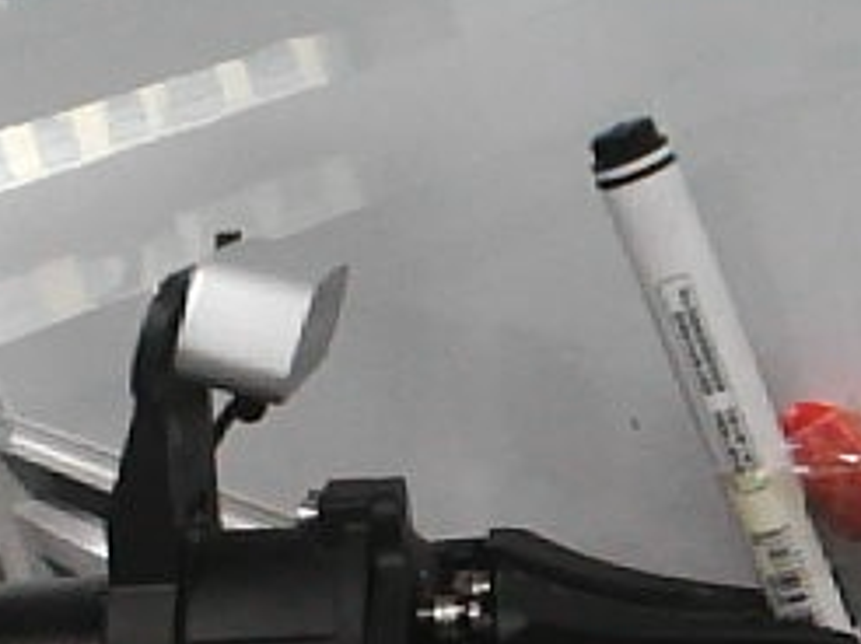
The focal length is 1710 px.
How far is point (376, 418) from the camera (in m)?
0.49
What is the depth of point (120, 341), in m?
0.63
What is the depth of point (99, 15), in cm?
54.2
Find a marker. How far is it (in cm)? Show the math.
Pixel: (638, 176)
Edge pixels: (619, 128), (821, 624)
Apparent size = sqrt((821 - 619)^2 + (624 - 128)^2) = 536 px
Physical size ≈ 10.0 cm
Distance = focal length * physical size / apparent size = 1710 * 10.0 / 536 = 31.9 cm
